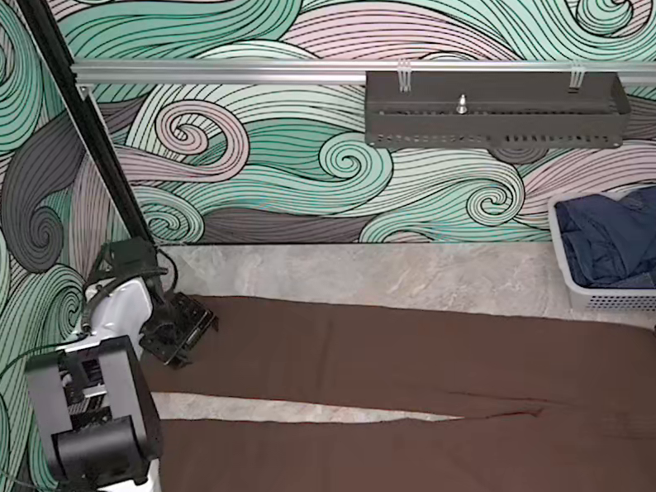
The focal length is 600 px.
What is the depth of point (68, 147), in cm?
101.7
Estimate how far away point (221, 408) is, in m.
1.011
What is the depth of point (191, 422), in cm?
99.4
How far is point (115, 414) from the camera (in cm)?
56.3
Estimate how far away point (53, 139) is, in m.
0.969
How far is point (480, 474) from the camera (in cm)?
92.3
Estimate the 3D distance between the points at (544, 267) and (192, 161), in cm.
71.7
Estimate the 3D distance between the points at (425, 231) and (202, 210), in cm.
46.1
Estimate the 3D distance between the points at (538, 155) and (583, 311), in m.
0.307
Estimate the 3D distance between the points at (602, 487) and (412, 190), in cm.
64.1
